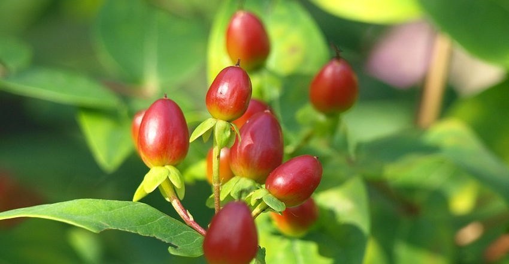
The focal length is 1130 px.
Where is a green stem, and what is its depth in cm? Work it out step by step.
Position in the image: (216, 176)
Opposite edges: (214, 138), (217, 213)
Size in the image = sqrt((217 - 214)**2 + (213 - 138)**2) = 75 px
Actual size ~ 1.2 cm
Distance = focal length * actual size / size in the image = 1130 * 1.2 / 75 = 18.1 cm
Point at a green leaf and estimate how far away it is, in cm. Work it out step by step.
Position in the image: (106, 137)
Opposite edges: (89, 109), (121, 162)
Size in the image = sqrt((121 - 89)**2 + (162 - 109)**2) = 62 px
Actual size ~ 1.3 cm
Distance = focal length * actual size / size in the image = 1130 * 1.3 / 62 = 23.7 cm
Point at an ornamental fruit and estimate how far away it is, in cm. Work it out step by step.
Position in the image: (257, 147)
Opposite edges: (247, 177), (270, 112)
Size in the image = sqrt((270 - 247)**2 + (177 - 112)**2) = 69 px
Actual size ~ 1.1 cm
Distance = focal length * actual size / size in the image = 1130 * 1.1 / 69 = 18.0 cm
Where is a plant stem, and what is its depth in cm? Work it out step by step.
Position in the image: (435, 82)
Opposite edges: (425, 128), (445, 35)
Size in the image = sqrt((445 - 425)**2 + (128 - 35)**2) = 95 px
Actual size ~ 2.3 cm
Distance = focal length * actual size / size in the image = 1130 * 2.3 / 95 = 27.4 cm
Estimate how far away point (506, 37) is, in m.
0.245
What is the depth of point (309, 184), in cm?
17.6
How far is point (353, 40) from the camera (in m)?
0.322
